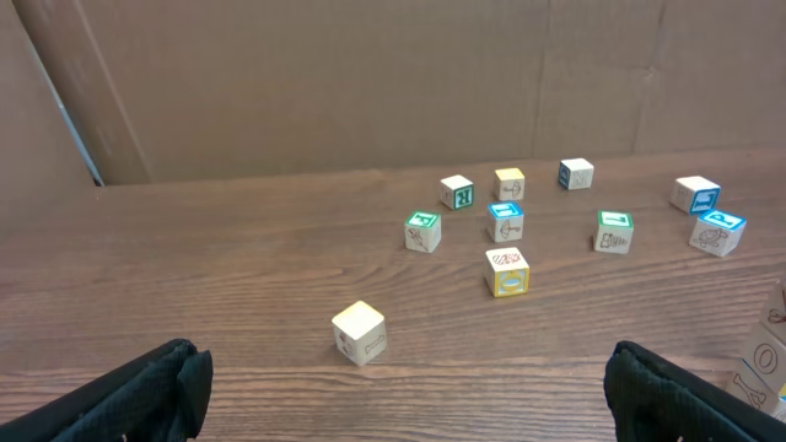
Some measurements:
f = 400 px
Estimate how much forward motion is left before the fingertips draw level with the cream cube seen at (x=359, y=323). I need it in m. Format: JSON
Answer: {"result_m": 0.163}
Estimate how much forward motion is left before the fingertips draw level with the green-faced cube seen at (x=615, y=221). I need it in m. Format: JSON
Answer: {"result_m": 0.276}
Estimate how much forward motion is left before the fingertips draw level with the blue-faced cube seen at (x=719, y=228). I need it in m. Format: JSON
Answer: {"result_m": 0.258}
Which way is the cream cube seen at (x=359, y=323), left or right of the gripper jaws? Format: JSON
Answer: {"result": "left"}
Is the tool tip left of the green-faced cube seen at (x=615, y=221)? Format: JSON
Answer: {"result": true}
